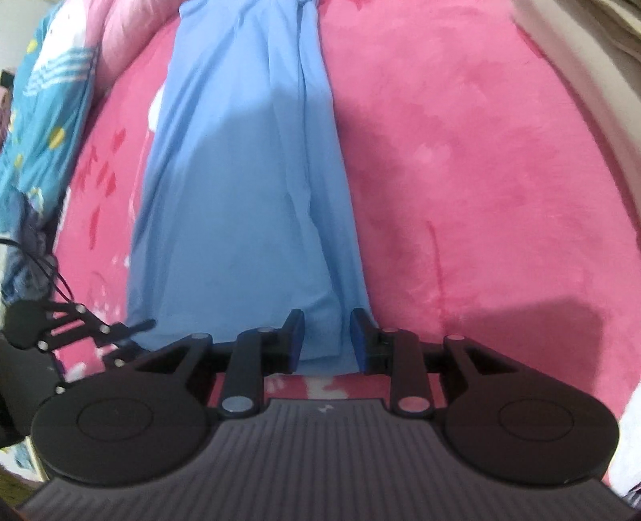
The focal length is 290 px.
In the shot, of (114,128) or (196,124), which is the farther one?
(114,128)

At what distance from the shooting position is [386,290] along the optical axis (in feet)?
0.50

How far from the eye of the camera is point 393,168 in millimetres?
167

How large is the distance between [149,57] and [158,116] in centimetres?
23.3

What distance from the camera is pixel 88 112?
457 millimetres

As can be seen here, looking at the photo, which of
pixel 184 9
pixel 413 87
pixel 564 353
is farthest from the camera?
pixel 184 9

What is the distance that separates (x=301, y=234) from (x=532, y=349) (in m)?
0.14

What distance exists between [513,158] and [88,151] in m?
0.68

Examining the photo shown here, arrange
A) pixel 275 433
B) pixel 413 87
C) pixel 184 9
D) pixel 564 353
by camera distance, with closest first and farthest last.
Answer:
pixel 275 433, pixel 564 353, pixel 413 87, pixel 184 9

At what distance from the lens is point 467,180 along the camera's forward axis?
147mm

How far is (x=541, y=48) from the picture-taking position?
135 mm

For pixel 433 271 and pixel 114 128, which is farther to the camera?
pixel 114 128

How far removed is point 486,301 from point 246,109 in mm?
221

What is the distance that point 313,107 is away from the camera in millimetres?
195

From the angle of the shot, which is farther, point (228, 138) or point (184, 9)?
point (184, 9)

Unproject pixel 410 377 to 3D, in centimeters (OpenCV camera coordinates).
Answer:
(2.1, 3.2, 6.7)

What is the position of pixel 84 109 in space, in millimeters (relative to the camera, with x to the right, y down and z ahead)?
(-513, -292, 437)

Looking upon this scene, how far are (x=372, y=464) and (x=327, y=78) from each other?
23.2 centimetres

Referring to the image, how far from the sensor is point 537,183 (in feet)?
0.42

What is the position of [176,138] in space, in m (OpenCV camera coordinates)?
(-0.150, -0.108, 0.264)

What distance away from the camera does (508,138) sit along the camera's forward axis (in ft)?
0.46

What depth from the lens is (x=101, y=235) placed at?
0.32m

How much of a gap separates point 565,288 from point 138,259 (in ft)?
1.07
